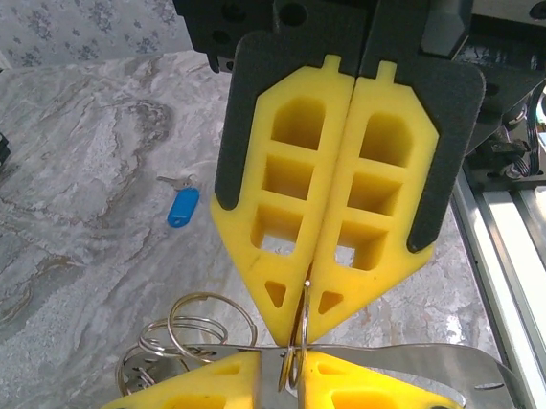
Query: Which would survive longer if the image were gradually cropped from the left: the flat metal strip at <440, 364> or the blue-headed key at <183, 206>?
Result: the flat metal strip
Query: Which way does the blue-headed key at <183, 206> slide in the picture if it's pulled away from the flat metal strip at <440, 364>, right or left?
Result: left
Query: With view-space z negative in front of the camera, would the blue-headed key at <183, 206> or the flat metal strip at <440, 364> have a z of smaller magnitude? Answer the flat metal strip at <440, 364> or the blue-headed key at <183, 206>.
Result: the flat metal strip
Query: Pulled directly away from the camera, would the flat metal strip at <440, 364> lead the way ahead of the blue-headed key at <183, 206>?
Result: no
